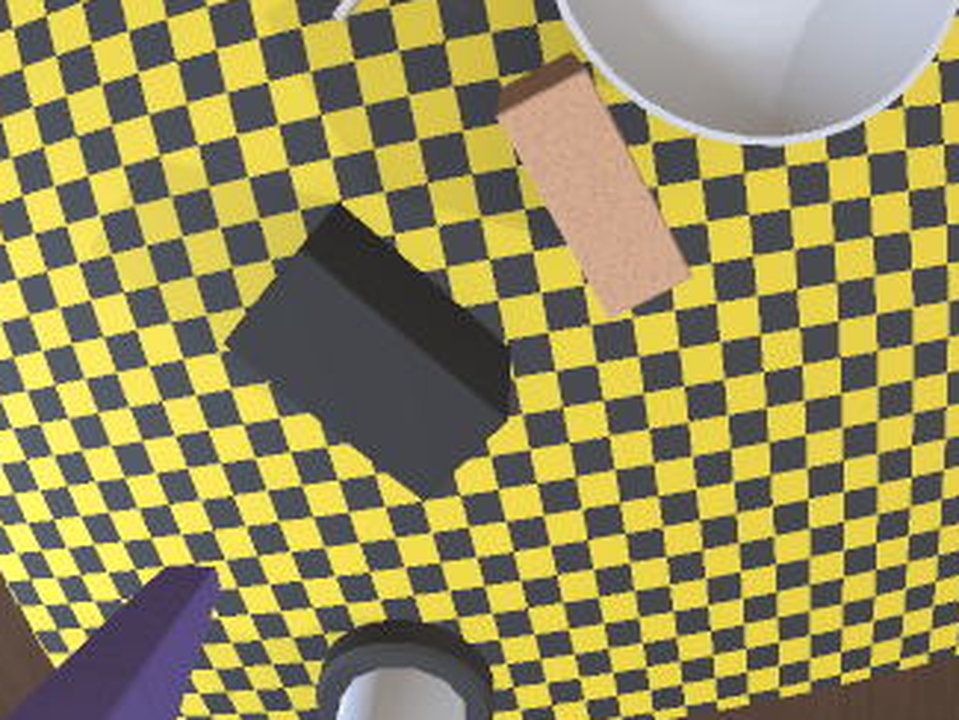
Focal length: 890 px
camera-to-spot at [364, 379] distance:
29.1cm
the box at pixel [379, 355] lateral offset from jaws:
6.2cm left
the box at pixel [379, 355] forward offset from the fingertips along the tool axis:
18.4cm
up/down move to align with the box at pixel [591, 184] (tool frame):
0.5cm up
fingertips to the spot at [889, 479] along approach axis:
25.3cm
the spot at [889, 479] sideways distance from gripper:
15.3cm right
